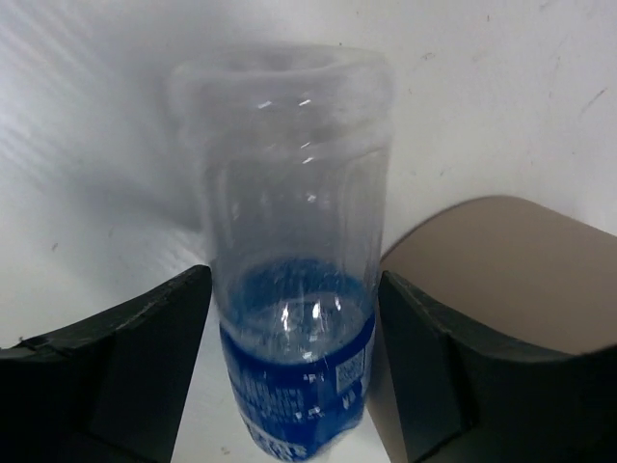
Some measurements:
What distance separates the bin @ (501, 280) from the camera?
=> Looking through the camera, the bin @ (501, 280) is about 155mm away.
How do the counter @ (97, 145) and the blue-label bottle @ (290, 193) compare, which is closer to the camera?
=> Of the counter @ (97, 145) and the blue-label bottle @ (290, 193), nearest the camera position is the counter.
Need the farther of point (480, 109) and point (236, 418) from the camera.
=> Between point (480, 109) and point (236, 418), the greater distance from the camera belongs to point (236, 418).
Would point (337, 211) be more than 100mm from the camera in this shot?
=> yes
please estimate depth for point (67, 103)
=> Point (67, 103) sits 126mm from the camera.
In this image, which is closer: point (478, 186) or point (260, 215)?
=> Between point (260, 215) and point (478, 186), the nearer to the camera turns out to be point (260, 215).
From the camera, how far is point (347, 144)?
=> Looking through the camera, point (347, 144) is about 166mm away.
